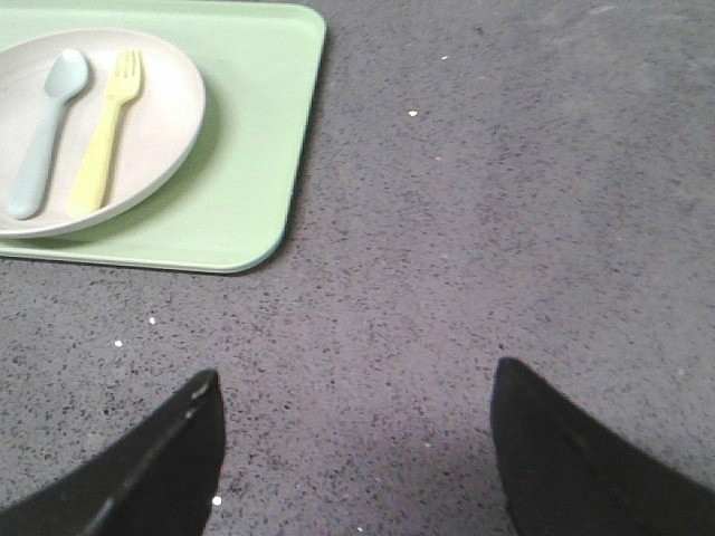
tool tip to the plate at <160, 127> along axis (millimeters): 311
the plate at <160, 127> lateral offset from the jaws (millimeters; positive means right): -146
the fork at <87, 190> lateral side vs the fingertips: left
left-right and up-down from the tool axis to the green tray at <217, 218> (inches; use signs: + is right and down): -3.7, 1.3
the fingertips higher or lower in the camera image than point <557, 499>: higher
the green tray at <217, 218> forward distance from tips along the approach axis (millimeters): 243
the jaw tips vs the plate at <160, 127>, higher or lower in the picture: lower
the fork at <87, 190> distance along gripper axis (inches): 10.2
